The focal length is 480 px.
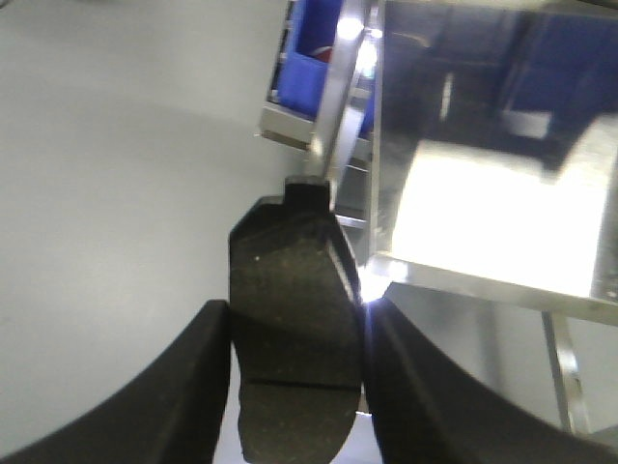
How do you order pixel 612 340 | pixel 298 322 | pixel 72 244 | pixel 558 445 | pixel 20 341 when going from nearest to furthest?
pixel 558 445
pixel 298 322
pixel 20 341
pixel 72 244
pixel 612 340

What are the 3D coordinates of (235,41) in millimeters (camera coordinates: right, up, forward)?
(-238, 656, 1830)

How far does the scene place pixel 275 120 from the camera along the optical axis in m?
1.173

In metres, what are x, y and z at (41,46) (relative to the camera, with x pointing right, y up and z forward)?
(-0.886, 0.573, 1.659)

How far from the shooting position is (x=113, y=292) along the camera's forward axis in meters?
1.197

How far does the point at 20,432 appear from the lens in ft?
3.279

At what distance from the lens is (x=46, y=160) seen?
1395 mm

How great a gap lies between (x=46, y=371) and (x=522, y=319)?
1.238 metres

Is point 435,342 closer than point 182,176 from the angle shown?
Yes

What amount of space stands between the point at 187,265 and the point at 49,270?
0.337m

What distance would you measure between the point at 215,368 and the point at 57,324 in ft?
3.884

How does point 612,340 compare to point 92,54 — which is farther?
point 92,54

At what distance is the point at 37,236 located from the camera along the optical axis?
125.4 centimetres

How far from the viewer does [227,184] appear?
1.439 m

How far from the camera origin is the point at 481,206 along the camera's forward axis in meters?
0.484

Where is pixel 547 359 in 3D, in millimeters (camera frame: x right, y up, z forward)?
(685, -401, 1312)

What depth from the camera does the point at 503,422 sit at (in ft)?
0.232

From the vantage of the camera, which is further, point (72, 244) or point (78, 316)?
point (72, 244)

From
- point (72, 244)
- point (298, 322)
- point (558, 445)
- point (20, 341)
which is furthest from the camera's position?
point (72, 244)

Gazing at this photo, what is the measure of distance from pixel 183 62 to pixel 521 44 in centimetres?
131.4

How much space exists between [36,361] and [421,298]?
0.981 m

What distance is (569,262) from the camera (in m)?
0.460
